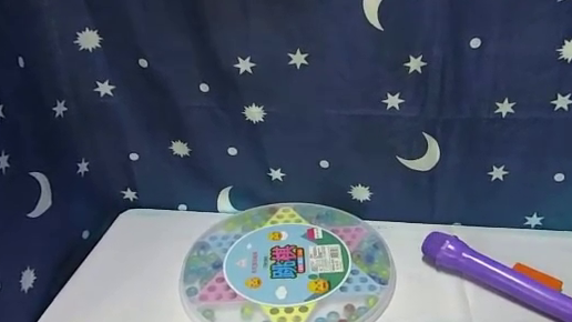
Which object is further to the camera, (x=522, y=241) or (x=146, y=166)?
(x=146, y=166)

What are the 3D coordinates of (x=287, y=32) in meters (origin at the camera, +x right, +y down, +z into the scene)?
(0.003, -0.182, 0.668)

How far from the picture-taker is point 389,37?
0.653 metres

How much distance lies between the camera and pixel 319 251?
0.708m

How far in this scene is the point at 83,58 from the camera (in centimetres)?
72.7

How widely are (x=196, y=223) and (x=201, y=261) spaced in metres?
0.102

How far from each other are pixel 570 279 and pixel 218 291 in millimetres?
448

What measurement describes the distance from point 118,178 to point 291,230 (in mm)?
297

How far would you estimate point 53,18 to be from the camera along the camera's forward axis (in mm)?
685

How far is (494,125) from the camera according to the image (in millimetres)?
693

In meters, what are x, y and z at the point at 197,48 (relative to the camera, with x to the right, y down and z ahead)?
(-0.118, -0.166, 0.700)

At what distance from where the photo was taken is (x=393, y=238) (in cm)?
73.6

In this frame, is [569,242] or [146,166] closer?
[569,242]

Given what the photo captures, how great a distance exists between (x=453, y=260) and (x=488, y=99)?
0.789 ft

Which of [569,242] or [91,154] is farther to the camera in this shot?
[91,154]

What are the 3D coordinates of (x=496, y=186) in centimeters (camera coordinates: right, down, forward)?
(30.4, 4.1, 73.4)

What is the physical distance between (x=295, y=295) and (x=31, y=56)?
46.0 cm

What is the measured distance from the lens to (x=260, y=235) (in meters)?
0.748

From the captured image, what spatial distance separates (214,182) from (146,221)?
0.412ft

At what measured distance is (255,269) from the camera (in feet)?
2.247

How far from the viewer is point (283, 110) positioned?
0.731 m
